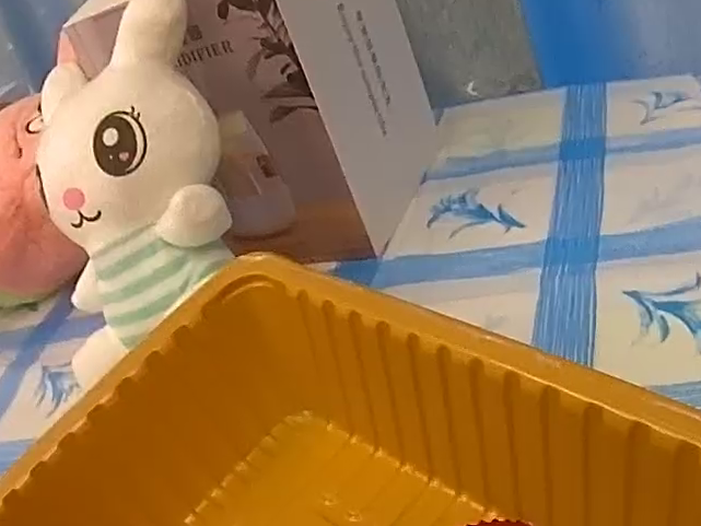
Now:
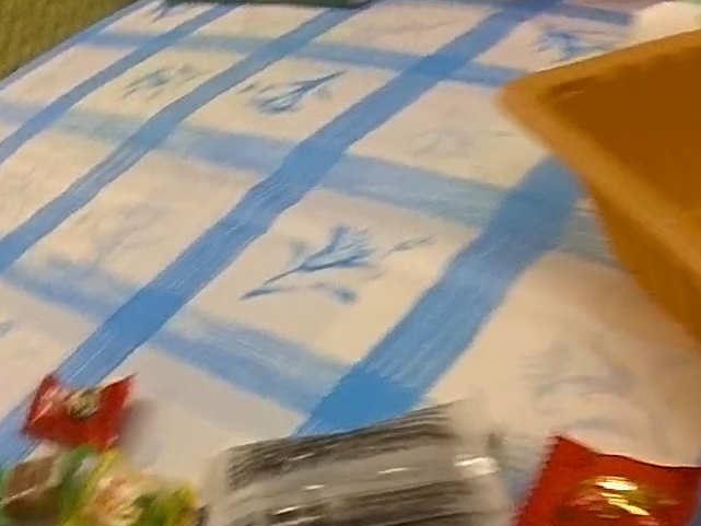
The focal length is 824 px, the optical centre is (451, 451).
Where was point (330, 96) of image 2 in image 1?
out of view
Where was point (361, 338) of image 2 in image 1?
out of view
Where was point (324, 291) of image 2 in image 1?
out of view
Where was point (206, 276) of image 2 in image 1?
out of view
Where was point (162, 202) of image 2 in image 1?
out of view
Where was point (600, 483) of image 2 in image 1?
out of view
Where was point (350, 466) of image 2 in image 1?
out of view
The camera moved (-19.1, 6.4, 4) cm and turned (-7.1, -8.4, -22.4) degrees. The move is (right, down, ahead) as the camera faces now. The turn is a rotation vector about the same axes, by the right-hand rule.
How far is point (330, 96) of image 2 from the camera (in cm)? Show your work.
In image 1: out of view, so can't triangulate
Depth ≈ 40.8 cm
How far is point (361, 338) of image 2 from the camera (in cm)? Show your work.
In image 1: out of view, so can't triangulate
Depth ≈ 28.6 cm
